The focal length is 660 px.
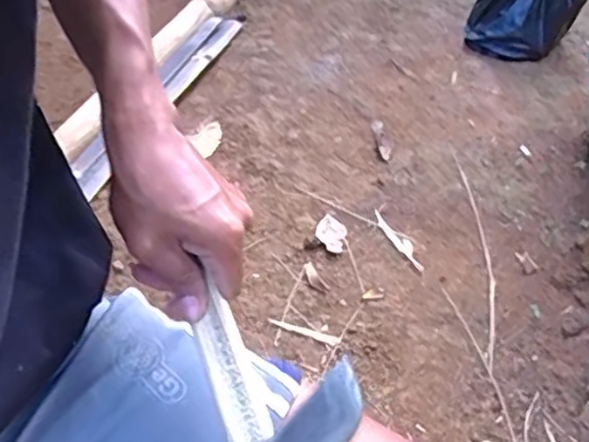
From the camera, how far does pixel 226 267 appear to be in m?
0.411

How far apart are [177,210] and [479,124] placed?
3.184ft

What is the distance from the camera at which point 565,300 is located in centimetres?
90.7

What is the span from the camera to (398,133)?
1.223m

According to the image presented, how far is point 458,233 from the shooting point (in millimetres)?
1034

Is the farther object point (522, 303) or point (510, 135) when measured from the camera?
point (510, 135)

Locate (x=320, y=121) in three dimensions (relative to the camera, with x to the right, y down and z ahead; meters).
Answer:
(0.052, -0.187, 1.235)

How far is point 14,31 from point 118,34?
133 millimetres

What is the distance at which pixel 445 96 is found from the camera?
4.287 ft

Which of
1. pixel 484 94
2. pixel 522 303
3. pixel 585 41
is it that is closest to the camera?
pixel 522 303

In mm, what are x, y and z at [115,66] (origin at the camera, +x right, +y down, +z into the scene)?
(-104, -92, 399)

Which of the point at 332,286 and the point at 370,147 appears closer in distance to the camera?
the point at 332,286

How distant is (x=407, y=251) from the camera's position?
1005mm

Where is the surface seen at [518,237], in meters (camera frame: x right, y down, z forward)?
(0.356, 0.025, 1.012)

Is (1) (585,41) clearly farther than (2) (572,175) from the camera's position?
Yes

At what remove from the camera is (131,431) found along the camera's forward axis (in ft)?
1.479

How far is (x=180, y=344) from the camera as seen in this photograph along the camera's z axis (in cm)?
48.4

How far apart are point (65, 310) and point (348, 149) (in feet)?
2.649

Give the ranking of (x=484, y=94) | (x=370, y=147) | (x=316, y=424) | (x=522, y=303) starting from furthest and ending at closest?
(x=484, y=94)
(x=370, y=147)
(x=522, y=303)
(x=316, y=424)

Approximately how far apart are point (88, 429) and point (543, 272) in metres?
0.717

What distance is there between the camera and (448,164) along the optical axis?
1.145 metres

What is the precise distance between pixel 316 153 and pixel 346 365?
0.797 meters

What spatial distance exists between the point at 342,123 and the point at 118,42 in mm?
868
